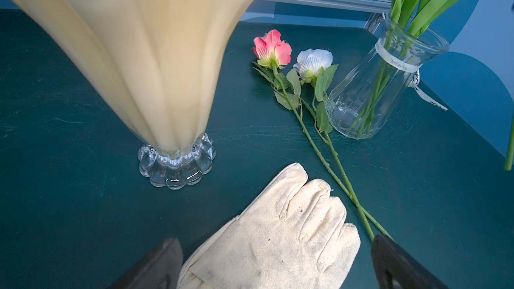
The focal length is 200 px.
- Give the along-axis distance from the fingertip plane to the white ribbon located at (389, 58). (in m)
- 0.217 meters
- Give the along-axis distance from the fingertip plane to the cream glove. (in m)
- 0.084 meters
- Move the jaws to point at the white ribbon located at (389, 58): how far each way? (in m)
- 0.153 meters right, then 0.044 meters up
- Does the cream glove appear on the right-hand side relative to the gripper?
- Yes
